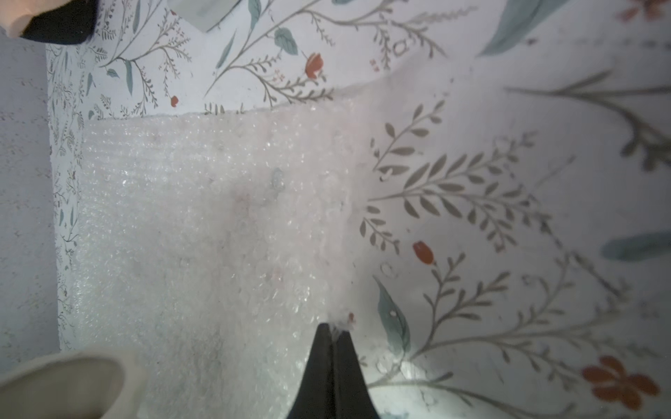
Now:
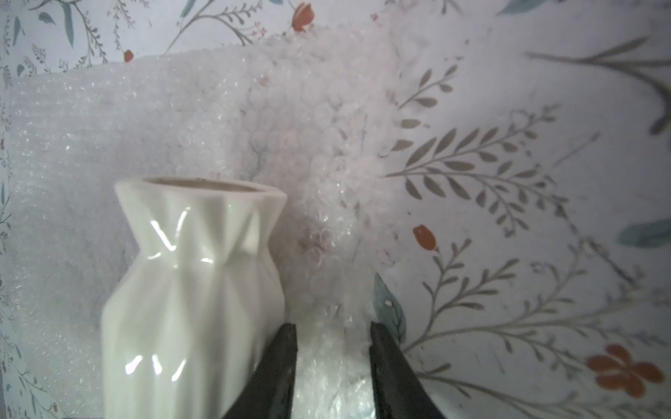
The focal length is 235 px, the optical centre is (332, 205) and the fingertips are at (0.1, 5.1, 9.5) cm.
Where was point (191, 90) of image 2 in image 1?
[222, 133]
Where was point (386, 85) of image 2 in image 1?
[384, 119]
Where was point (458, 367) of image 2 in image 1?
[459, 376]
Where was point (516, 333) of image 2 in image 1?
[512, 343]
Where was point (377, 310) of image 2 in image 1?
[383, 320]
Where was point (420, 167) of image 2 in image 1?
[416, 189]
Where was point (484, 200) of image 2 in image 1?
[475, 218]
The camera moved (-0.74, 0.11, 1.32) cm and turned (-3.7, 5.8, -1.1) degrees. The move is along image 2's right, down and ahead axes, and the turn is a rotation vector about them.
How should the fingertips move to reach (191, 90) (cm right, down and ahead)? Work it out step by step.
Same point in image 1: (222, 133)
Lens distortion: small, but non-square pixels can throw off triangulation
Depth ≈ 13.9 cm
Right of the camera ≈ -8.4 cm
Down from the camera ≈ -6.3 cm
From the fingertips = (right, down, depth) - fingertips = (-8.4, -6.3, 13.9) - (0.1, 5.1, 9.5) = (-8.5, -11.4, 4.4) cm
Between the fingers? no
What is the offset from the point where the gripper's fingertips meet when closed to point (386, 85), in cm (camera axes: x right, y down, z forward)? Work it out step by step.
Same point in image 1: (384, 119)
Lens distortion: small
With the camera's turn undone = (384, 119) rotated by (3.7, -5.8, 1.1) degrees = (362, 104)
Parallax in x = 362 - 386 = -24 px
Pixels from centre = 362 - 332 = 30 px
Depth = (focal length · move right - pixels from centre · move ahead) / parallax = (235 · (-0.74) - 30 · 1.32) / (-24) = (-173.9 - 39.6) / (-24) = -213.5 / (-24) = 8.9 cm
Right of the camera ≈ 2.1 cm
Down from the camera ≈ -4.3 cm
From the fingertips = (right, down, depth) - fingertips = (2.1, -4.3, 8.9) - (0.1, 5.1, 9.5) = (2.0, -9.4, -0.6) cm
Between the fingers? no
